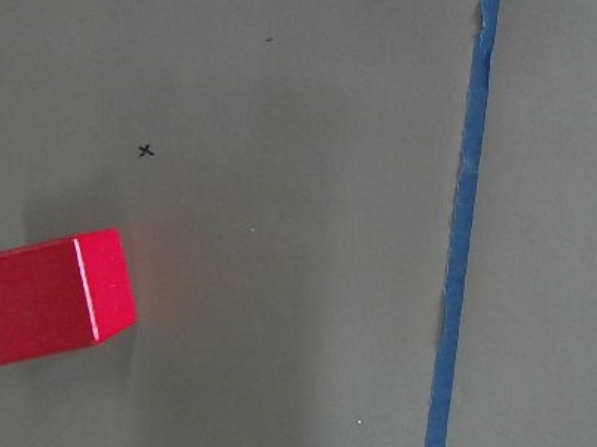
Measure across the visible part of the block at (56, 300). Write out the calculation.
Physical size ~ 4.9 cm
Endpoints: (44, 242), (67, 349)
Size in pixels = sqrt((67 - 44)**2 + (349 - 242)**2) = 109 px
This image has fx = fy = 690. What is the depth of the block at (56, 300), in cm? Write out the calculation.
Depth = focal length * physical size / size in pixels = 690 * 4.9 / 109 = 31.0 cm
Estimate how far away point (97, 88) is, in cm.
35.4
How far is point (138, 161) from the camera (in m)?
0.354
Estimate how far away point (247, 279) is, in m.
0.352
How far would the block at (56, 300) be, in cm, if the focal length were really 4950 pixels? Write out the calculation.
Depth = focal length * physical size / size in pixels = 4950 * 4.9 / 109 = 222.5 cm
